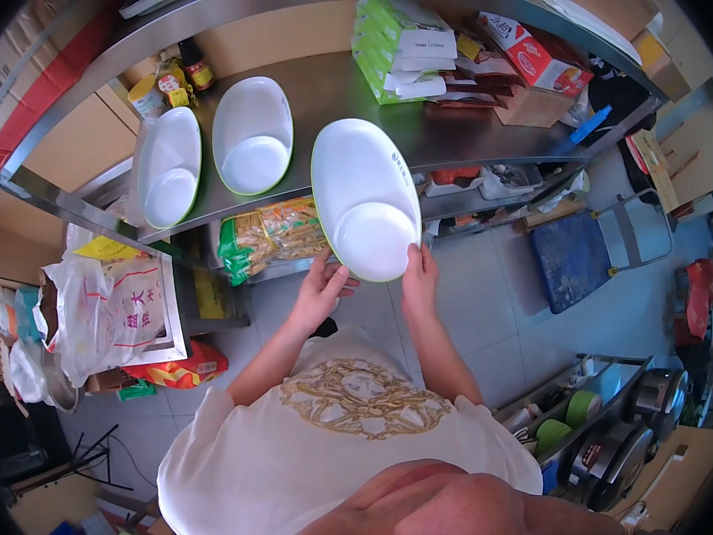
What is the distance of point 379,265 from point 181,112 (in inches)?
26.07

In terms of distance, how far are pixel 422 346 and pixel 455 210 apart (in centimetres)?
88.9

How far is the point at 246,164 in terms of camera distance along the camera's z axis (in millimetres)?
525

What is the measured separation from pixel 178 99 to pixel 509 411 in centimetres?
219.8

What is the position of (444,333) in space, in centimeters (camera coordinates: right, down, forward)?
(15.2, 11.4, 44.9)

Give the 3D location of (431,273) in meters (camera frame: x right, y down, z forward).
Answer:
(0.127, 0.010, 0.458)

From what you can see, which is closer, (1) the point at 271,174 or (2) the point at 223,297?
(1) the point at 271,174

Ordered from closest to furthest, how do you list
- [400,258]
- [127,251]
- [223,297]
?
[400,258] < [127,251] < [223,297]

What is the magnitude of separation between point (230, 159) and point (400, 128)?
1.360 ft

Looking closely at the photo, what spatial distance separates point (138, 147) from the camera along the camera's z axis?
538mm

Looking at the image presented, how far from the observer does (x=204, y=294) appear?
117.4 centimetres

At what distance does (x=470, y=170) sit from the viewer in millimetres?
942

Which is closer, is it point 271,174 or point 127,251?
point 271,174

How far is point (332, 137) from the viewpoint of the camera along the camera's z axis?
531mm

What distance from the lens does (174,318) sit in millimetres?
721

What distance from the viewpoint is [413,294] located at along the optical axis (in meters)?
0.452

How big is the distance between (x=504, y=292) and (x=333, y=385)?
1.681 metres

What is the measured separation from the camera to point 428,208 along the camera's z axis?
1076 millimetres

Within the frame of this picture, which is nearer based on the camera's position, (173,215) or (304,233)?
(173,215)

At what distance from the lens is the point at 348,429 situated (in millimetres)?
238

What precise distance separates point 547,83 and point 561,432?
1.394m

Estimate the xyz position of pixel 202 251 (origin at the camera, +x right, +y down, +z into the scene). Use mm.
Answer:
(-633, -68, 1006)

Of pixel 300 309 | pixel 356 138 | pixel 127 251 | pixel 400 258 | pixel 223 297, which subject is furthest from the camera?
pixel 223 297
